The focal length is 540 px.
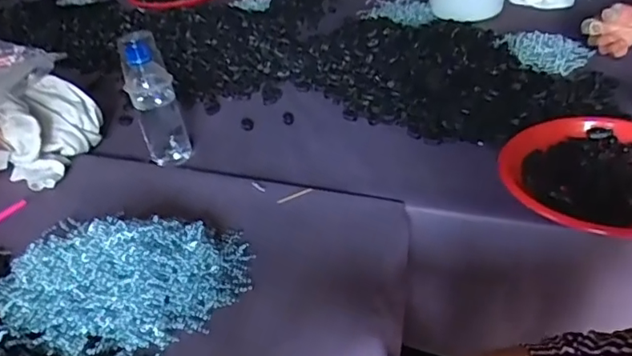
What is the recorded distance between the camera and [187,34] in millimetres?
1072

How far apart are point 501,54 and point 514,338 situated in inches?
19.28

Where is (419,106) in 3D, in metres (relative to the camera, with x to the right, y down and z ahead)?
(0.151, -0.104, 0.794)

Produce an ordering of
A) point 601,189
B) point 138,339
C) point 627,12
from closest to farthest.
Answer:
point 138,339, point 601,189, point 627,12

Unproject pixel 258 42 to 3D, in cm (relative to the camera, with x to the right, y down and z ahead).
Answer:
(-11.3, -26.6, 106.5)

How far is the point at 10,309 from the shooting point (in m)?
0.511

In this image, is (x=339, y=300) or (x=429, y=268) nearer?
(x=339, y=300)

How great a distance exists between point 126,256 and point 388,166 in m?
0.352

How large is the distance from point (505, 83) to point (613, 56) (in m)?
0.214

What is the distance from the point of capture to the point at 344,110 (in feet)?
2.832

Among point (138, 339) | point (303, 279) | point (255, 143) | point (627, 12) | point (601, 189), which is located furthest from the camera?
point (627, 12)

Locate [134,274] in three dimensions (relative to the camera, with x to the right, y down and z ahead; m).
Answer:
(-0.172, 0.092, 0.516)

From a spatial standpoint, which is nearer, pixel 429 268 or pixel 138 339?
pixel 138 339

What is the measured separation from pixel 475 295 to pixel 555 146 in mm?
218

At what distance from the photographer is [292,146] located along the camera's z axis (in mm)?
783

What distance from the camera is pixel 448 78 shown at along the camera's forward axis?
35.33 inches

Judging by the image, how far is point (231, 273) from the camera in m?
0.568

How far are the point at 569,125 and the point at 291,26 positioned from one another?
716mm

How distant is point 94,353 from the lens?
47.7 centimetres

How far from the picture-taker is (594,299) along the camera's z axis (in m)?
0.631

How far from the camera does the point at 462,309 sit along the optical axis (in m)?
0.702

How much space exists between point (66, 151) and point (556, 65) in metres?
0.786

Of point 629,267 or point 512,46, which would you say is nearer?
point 629,267
